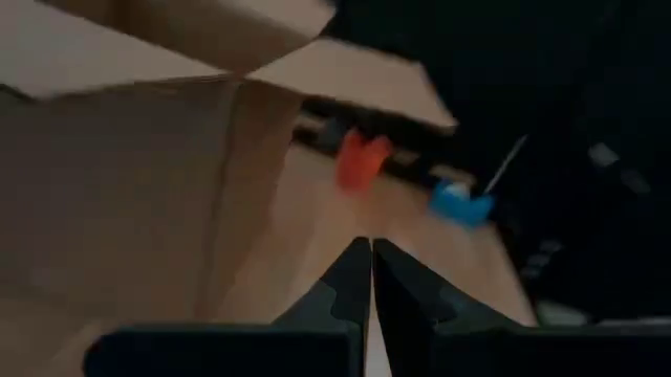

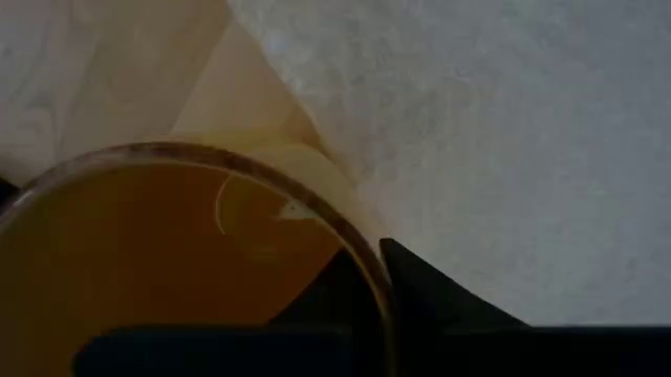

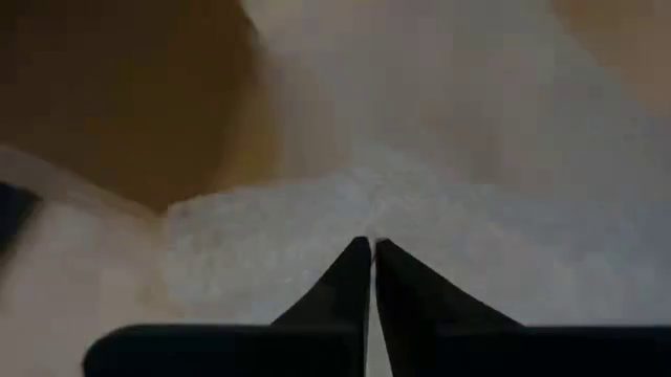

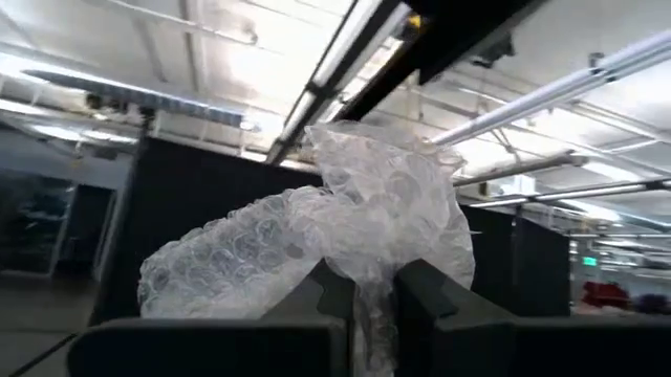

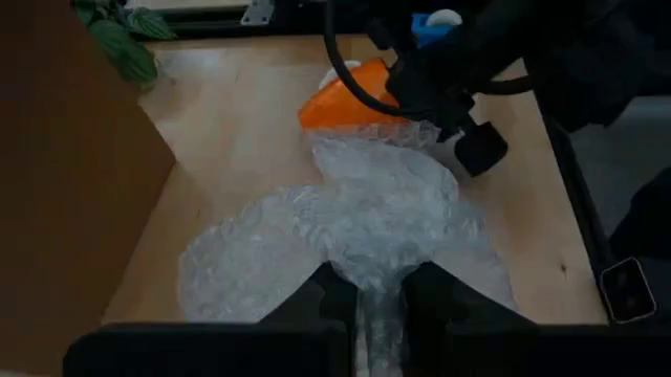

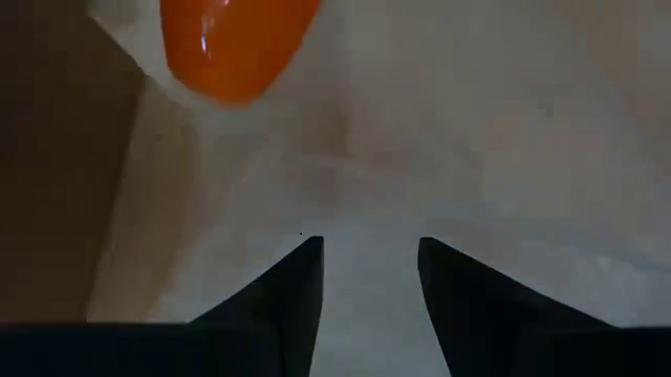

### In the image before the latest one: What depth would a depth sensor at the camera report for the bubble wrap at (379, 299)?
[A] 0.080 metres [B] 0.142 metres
A

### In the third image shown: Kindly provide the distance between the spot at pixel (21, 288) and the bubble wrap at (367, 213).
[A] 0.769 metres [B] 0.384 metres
B

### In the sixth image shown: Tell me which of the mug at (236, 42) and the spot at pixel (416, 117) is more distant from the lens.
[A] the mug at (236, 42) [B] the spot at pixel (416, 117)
B

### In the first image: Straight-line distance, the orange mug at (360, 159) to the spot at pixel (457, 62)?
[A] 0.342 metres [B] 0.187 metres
A

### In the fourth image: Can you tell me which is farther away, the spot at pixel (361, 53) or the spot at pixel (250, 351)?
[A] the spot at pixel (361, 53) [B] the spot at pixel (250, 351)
A

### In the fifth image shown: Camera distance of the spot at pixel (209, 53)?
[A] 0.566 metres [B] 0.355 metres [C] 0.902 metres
A

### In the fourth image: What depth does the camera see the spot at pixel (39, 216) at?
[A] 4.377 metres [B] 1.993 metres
A

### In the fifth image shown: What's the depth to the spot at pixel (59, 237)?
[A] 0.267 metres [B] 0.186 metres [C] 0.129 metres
A

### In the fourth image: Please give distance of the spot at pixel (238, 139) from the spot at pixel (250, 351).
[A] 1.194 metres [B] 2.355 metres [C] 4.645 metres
C

